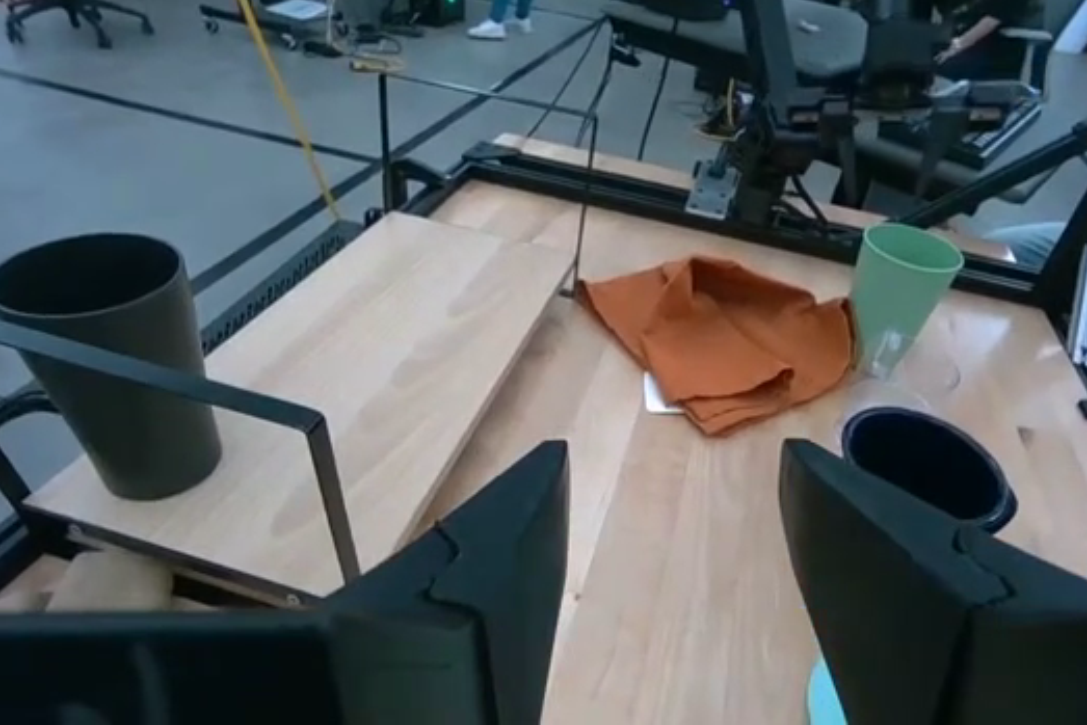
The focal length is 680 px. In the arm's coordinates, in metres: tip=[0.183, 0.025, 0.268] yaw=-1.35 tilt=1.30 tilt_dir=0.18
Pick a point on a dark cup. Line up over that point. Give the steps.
Dark cup: pixel (909, 447)
Spot straight below the gripper: below the picture
Offset right in the picture ~ 0.222 m
Offset up in the picture ~ 0.260 m
Picture right, in the arm's axes = (cos(yaw), sin(yaw)) = (cos(-1.35), sin(-1.35)) = (0.219, -0.976)
Picture up, in the arm's axes = (-sin(yaw), cos(yaw)) = (0.976, 0.219)
Move = offset right * picture right + offset up * picture up = 0.222 * (0.219, -0.976) + 0.260 * (0.976, 0.219) = (0.302, -0.160) m
Target = tip + move = (0.183, 0.025) + (0.302, -0.160) = (0.485, -0.135) m
Length of the move = sqrt(0.302**2 + (-0.160)**2) = 0.342 m
Lined up already (within 0.02 m)? 0.342 >= 0.02, so no
